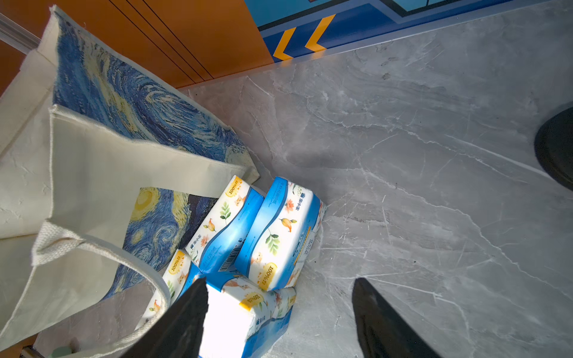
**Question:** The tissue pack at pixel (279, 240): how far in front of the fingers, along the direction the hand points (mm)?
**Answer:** 135 mm

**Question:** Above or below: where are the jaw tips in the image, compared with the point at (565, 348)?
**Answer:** above

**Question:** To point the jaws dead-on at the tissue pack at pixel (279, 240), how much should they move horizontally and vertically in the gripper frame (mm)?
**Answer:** left by 3 mm; down by 100 mm

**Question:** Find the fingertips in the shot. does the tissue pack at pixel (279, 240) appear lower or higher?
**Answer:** higher

